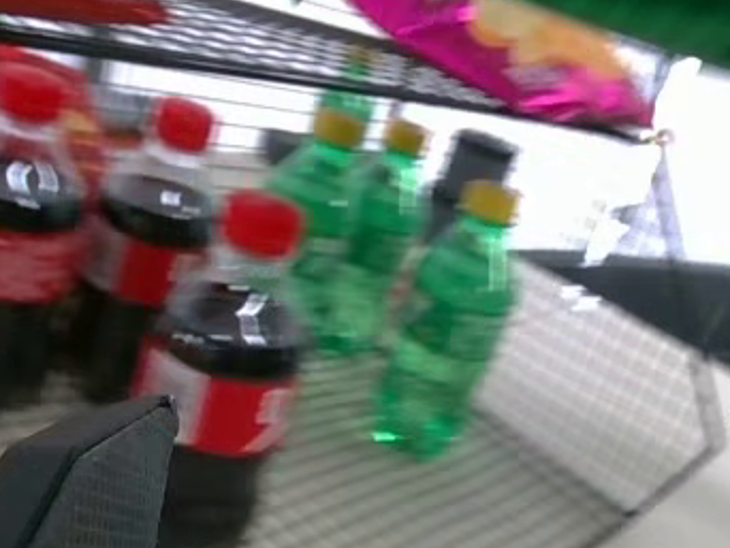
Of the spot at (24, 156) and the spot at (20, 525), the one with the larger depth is the spot at (24, 156).
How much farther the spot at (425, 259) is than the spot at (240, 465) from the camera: 133mm.
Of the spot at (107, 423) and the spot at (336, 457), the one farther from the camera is the spot at (336, 457).
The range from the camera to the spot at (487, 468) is 485mm.
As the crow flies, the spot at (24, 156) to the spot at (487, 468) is 298mm.
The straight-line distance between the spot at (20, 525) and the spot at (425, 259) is 388mm.
